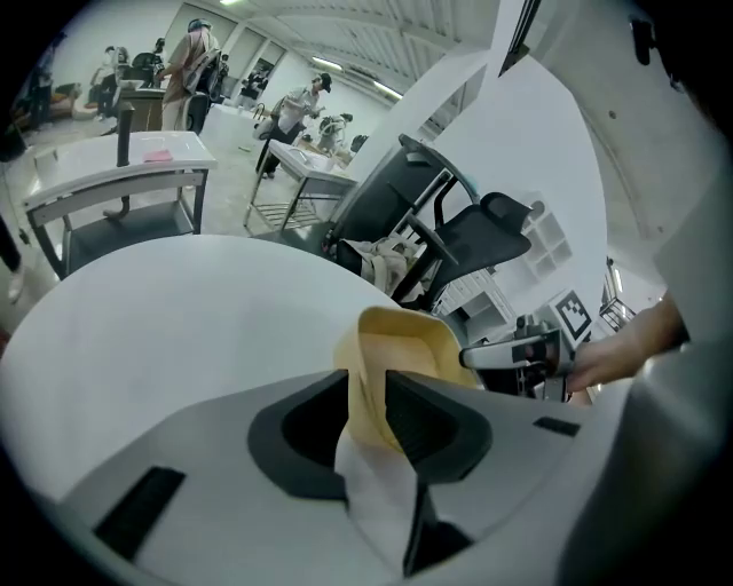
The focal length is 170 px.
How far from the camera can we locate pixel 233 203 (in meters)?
1.34

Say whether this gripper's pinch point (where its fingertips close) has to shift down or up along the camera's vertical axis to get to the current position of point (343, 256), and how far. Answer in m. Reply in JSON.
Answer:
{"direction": "up", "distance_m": 0.182}

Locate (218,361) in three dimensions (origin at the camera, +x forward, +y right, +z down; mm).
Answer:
(92, -102, 49)

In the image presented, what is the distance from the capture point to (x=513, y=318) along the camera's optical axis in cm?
172.2

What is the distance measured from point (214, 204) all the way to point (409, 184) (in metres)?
1.67

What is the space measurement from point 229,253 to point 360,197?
1.13 meters

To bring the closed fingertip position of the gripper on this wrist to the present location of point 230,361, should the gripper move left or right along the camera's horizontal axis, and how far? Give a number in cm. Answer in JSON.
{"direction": "left", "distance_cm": 10.3}

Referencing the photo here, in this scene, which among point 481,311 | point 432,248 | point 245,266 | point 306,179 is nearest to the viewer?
point 245,266

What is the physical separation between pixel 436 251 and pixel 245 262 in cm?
50.3

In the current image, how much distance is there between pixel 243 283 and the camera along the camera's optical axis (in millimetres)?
134

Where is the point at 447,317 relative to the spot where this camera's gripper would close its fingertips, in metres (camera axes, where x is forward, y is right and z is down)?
(1.941, 1.001, 0.294)

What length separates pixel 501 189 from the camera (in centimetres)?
158.0

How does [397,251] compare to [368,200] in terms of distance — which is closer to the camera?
[397,251]

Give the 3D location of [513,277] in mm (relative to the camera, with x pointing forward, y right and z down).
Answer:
(1910, 1964, -170)

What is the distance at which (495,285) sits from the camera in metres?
1.68

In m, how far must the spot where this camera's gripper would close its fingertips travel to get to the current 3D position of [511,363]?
0.16

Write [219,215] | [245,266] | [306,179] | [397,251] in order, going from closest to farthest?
[245,266] < [397,251] < [306,179] < [219,215]

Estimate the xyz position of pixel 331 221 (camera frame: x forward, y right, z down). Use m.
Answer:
(1.680, -0.364, -0.706)

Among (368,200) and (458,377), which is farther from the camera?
(368,200)

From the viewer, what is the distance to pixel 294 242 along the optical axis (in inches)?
43.65

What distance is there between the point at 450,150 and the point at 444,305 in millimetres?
1934

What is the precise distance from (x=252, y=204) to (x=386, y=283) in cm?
132.8

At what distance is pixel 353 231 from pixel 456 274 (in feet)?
2.39

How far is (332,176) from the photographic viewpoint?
108.8cm

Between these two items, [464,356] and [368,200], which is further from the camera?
[368,200]

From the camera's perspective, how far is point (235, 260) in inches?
5.57

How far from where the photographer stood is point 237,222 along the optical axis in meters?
1.26
